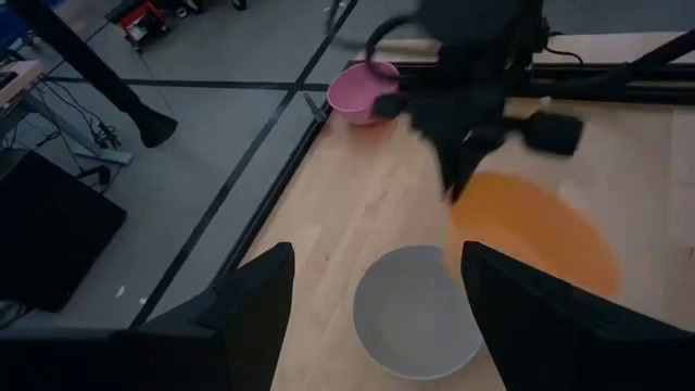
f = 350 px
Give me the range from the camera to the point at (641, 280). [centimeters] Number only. 43.8
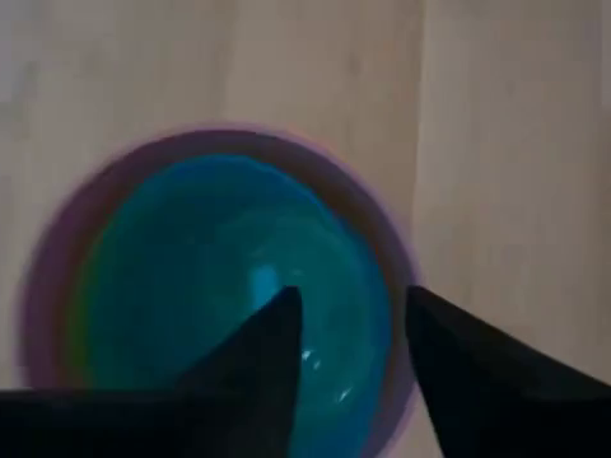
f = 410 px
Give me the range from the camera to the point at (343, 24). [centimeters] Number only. 28.9
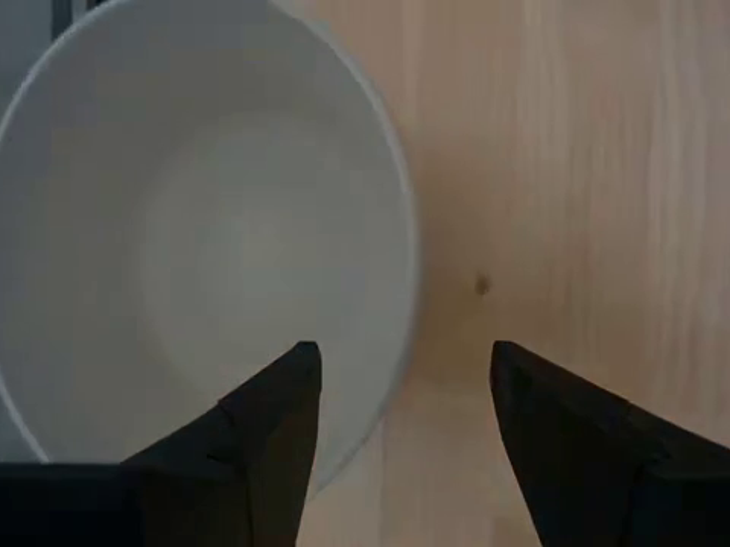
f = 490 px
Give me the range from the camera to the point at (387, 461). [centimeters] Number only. 19.3
